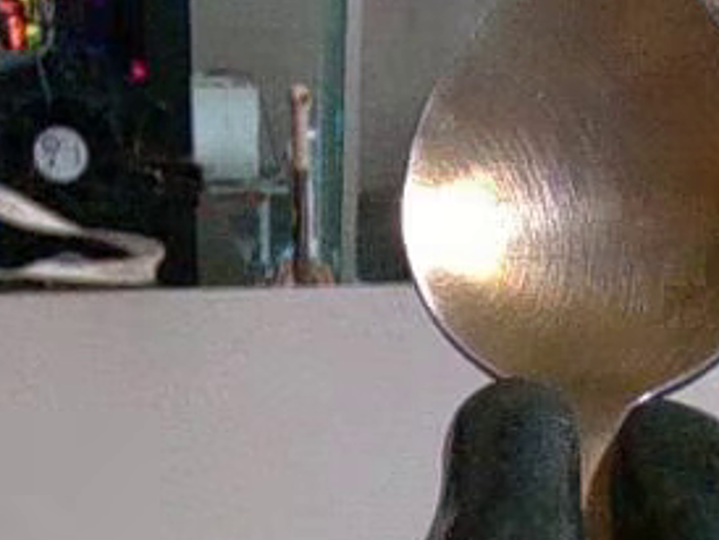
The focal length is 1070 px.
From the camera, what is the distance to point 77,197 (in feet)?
3.458

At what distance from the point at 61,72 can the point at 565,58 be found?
105.5 centimetres

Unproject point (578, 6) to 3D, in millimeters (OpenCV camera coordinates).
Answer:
(28, -33, 135)

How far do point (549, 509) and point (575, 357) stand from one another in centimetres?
4.8

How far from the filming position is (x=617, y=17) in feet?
0.439

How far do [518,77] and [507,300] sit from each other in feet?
0.096

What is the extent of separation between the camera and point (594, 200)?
128 millimetres

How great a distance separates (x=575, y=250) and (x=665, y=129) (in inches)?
0.72

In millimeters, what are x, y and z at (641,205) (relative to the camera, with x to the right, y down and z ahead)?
(34, -8, 126)

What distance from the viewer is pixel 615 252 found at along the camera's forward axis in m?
0.125

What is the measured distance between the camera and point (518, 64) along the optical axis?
13.6 centimetres

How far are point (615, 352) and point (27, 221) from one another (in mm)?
872

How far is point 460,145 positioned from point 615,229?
0.88 inches

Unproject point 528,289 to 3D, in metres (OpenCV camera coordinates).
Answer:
(0.020, 0.002, 0.126)

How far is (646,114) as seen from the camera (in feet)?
0.424

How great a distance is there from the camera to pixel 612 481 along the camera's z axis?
0.095 m

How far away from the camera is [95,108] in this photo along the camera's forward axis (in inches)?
41.58

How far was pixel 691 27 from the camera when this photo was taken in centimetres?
13.1
